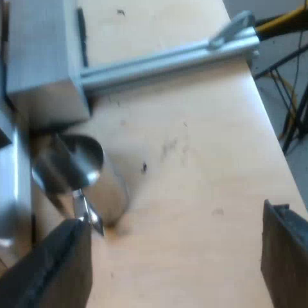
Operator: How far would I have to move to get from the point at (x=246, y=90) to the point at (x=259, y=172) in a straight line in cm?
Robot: 12.5
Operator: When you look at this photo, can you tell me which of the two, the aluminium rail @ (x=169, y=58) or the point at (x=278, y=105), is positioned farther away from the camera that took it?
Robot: point at (x=278, y=105)
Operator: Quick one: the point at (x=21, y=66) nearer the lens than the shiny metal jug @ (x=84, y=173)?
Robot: no
